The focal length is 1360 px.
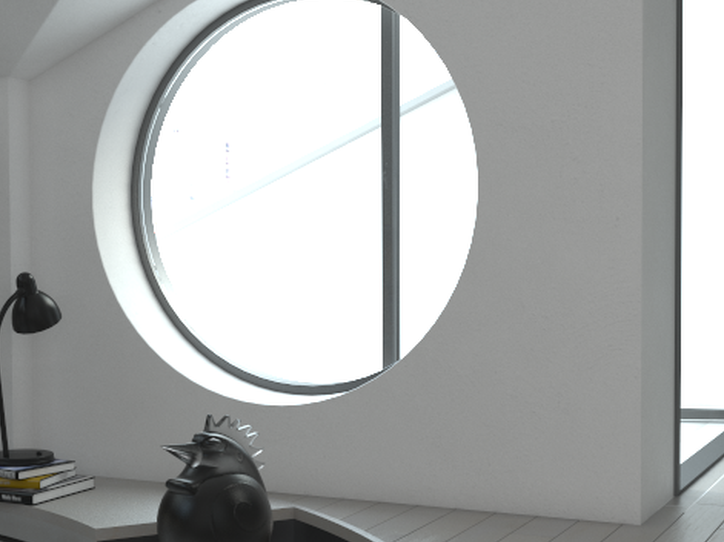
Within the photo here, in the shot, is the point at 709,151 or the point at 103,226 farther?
the point at 709,151

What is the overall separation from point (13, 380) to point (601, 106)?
2.31 meters

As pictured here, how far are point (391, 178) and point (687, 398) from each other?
30.3 ft

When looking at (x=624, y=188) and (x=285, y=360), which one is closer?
(x=624, y=188)

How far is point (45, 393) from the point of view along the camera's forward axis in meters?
5.04

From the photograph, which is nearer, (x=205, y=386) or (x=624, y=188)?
(x=624, y=188)

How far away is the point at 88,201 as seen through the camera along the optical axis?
4.94 metres

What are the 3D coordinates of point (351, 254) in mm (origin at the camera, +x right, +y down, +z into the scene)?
(-209, -307, 25013)

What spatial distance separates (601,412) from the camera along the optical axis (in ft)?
13.9

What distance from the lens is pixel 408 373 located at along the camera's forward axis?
176 inches

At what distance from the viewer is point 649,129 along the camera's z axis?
168 inches

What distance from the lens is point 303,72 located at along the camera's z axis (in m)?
36.3

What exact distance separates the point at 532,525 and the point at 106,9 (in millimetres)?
2251

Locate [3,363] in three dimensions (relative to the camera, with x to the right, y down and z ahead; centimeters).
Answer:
(-133, 34, 495)

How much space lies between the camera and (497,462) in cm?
436

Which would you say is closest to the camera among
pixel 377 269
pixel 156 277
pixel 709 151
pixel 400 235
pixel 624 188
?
pixel 624 188

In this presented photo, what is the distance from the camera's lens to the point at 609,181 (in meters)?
4.20

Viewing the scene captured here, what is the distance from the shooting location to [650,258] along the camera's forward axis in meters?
4.29

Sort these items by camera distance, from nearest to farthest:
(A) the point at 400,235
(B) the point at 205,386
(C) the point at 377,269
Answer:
1. (B) the point at 205,386
2. (C) the point at 377,269
3. (A) the point at 400,235

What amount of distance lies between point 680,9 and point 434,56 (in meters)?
48.7

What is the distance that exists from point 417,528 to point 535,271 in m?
0.88

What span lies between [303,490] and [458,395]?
25.7 inches

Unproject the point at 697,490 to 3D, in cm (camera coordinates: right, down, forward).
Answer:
(114, 75, 478)
